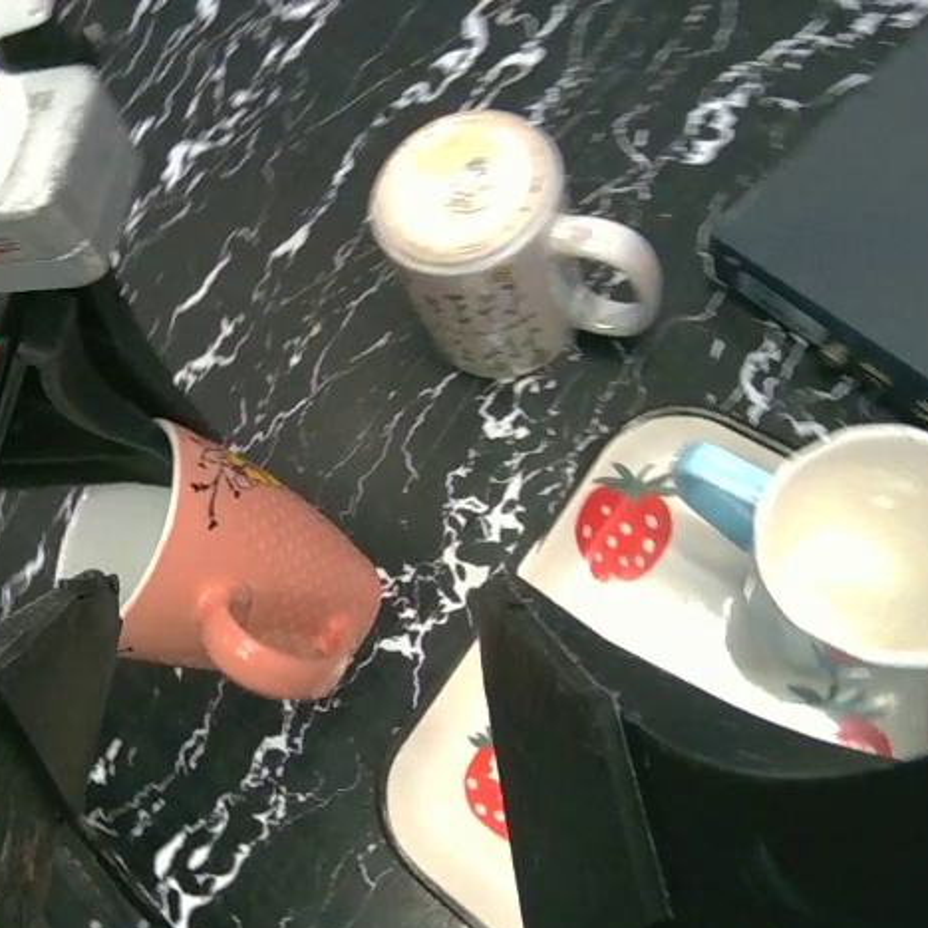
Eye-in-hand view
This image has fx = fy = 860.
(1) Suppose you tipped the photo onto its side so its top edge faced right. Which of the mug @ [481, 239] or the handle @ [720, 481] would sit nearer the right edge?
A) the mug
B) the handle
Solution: A
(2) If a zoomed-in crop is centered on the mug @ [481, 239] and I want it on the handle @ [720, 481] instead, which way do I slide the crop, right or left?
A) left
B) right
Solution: B
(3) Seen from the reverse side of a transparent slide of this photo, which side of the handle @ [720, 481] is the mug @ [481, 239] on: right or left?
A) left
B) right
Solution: B
